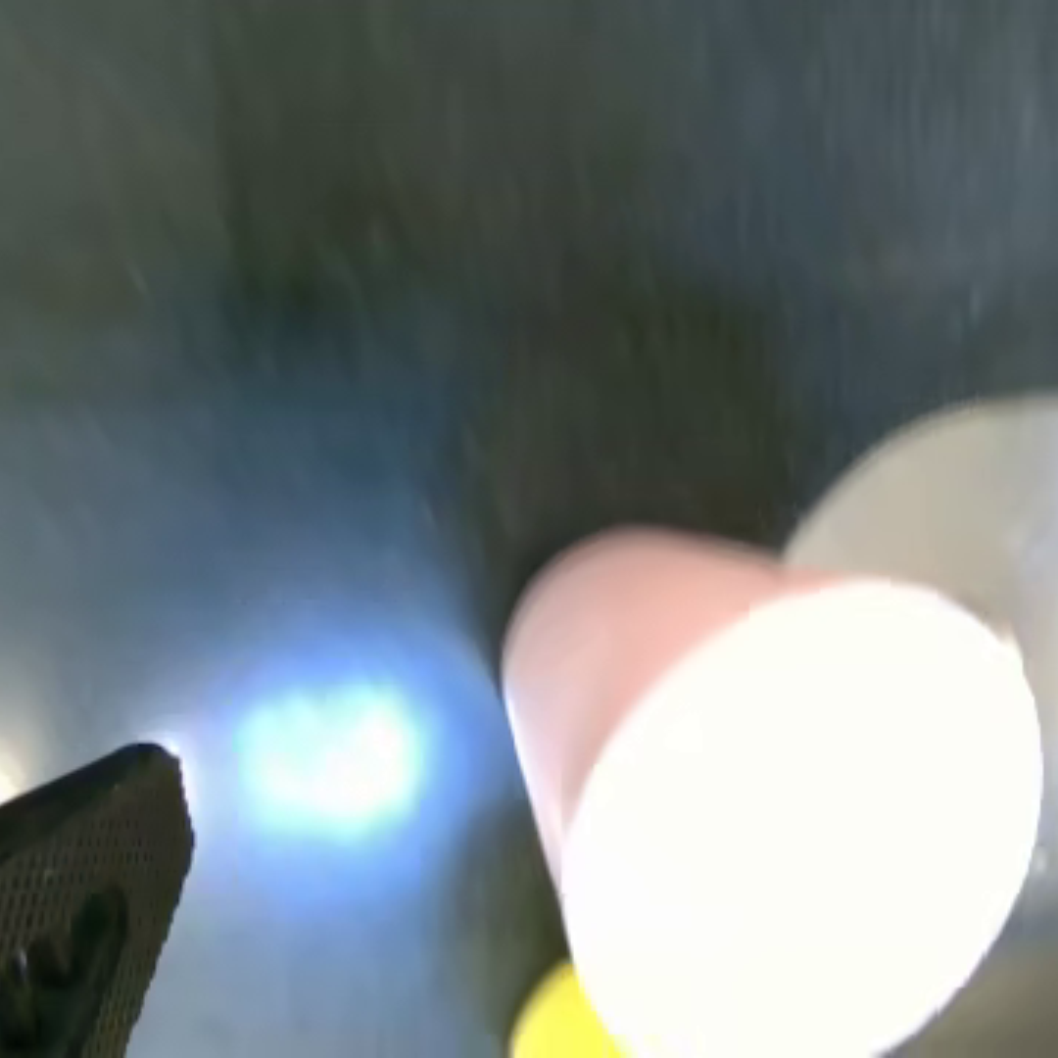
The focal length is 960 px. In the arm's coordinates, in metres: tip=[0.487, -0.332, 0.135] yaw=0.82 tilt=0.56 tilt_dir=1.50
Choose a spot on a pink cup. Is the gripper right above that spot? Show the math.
Pink cup: at (771, 780)
Where the gripper would land: (396, 648)
Offset right in the image ≈ 0.033 m
Offset up in the image ≈ -0.001 m
Image right, in the arm's axes = (cos(yaw), sin(yaw)) = (cos(0.82), sin(0.82)) = (0.682, 0.731)
Image up, in the arm's axes = (-sin(yaw), cos(yaw)) = (-0.731, 0.682)
Move = offset right · image right + offset up · image up = 0.033 · (0.682, 0.731) + (-0.001) · (-0.731, 0.682) = (0.023, 0.023) m
Goal = tip + move = (0.487, -0.332) + (0.023, 0.023) = (0.510, -0.309) m
Distance to move = √(0.023² + 0.023²) = 0.033 m
Lined up (within 0.02 m)? 0.033 ≥ 0.02, so no
